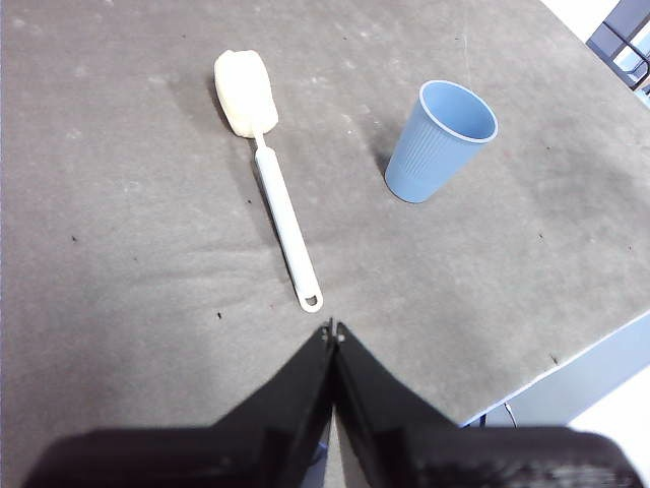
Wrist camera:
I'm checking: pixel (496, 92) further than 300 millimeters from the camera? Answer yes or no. Yes
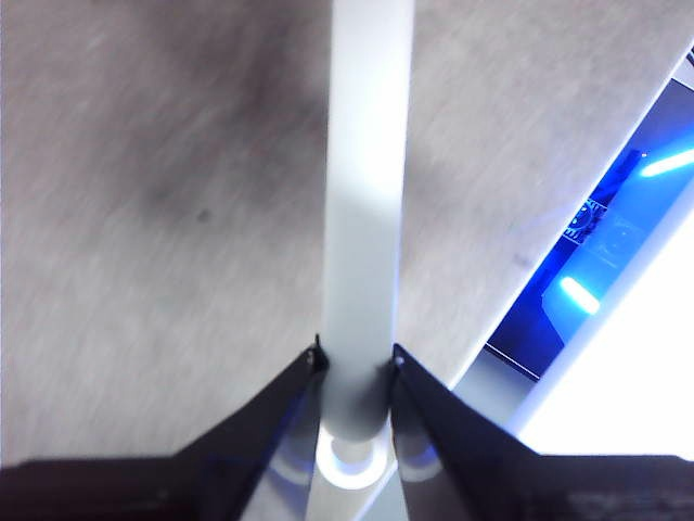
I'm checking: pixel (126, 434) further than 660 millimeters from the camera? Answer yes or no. No
